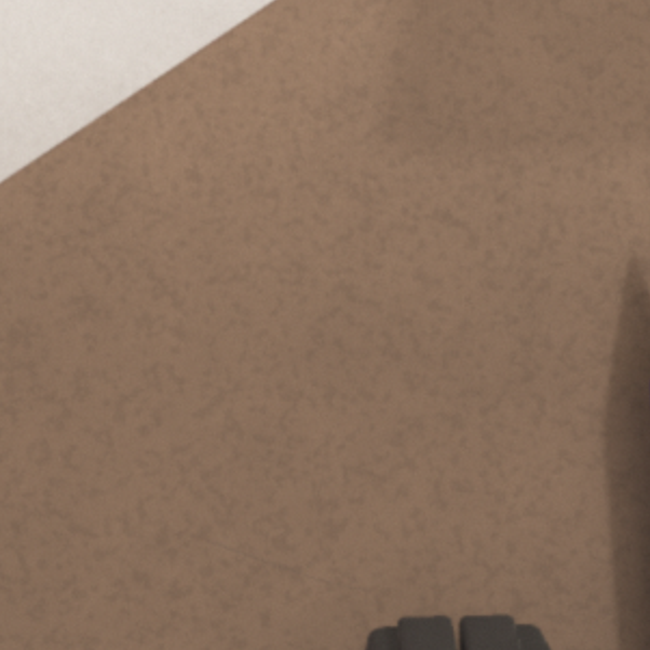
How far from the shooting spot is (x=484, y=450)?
0.121m

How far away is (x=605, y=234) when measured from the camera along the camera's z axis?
0.129m

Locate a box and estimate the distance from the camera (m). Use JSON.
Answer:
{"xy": [467, 350], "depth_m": 0.124}

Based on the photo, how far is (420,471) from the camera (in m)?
0.120

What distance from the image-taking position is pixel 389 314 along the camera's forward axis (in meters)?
0.125

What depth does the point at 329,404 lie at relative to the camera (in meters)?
0.122

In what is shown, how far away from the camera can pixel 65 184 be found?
12.6cm

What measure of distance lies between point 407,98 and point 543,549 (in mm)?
63

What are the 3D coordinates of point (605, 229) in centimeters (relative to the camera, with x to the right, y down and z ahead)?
(3.8, -1.3, 12.9)

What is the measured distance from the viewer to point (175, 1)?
15.9cm

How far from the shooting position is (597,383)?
0.407 ft

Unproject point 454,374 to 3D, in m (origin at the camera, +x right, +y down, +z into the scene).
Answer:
(0.017, 0.006, 0.123)
